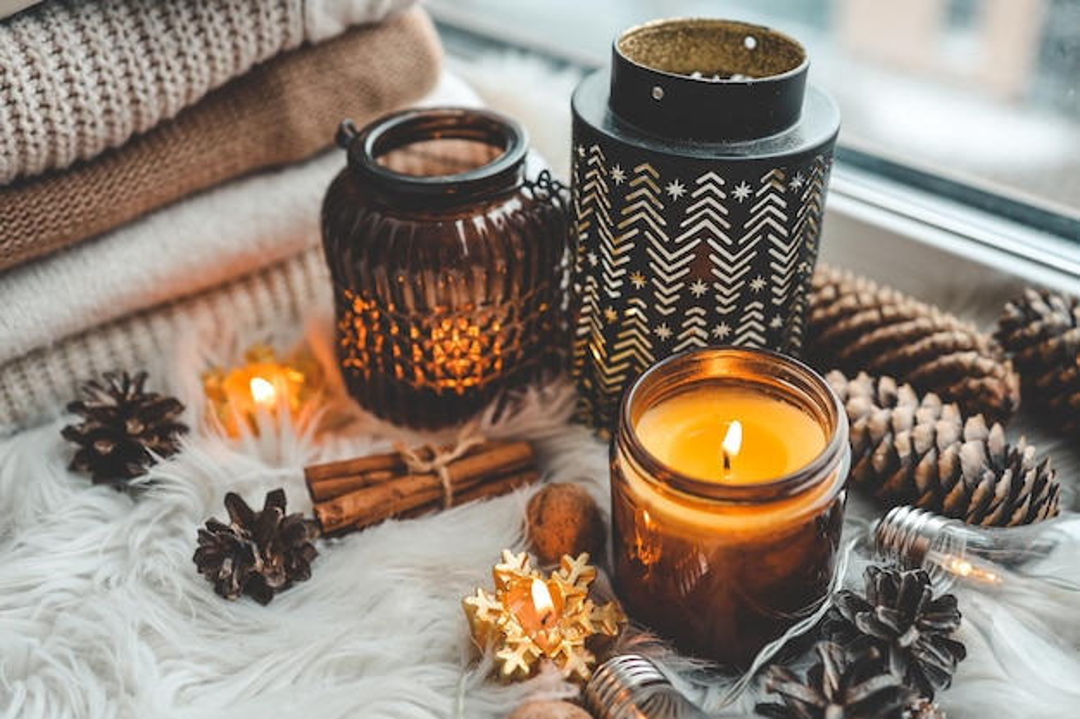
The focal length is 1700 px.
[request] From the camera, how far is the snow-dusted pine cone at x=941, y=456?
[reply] approximately 61.0 cm
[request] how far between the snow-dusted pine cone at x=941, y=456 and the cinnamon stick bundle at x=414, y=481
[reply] approximately 19.5 cm
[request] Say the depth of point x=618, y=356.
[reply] approximately 64.6 cm
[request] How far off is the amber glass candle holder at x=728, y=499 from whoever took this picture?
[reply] approximately 54.0 cm
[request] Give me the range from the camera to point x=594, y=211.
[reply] approximately 62.4 cm
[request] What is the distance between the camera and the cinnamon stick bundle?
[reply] approximately 64.8 cm
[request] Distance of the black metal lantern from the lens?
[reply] approximately 59.4 cm
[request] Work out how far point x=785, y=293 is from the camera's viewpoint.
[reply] approximately 62.6 cm
